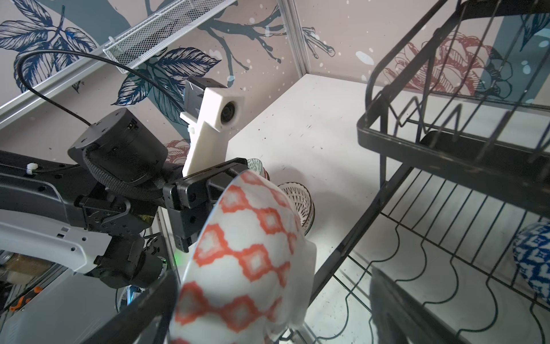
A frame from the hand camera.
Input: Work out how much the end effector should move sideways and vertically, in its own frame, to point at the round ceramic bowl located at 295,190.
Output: It's 2 inches to the right and 4 inches down in the gripper's frame.
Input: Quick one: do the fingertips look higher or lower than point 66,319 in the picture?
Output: In the picture, the fingertips appear higher than point 66,319.
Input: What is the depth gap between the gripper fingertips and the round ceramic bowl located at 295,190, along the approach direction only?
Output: Estimated 10 inches.
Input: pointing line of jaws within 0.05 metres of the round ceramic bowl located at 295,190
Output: No.
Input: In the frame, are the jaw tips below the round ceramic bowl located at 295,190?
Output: Yes.
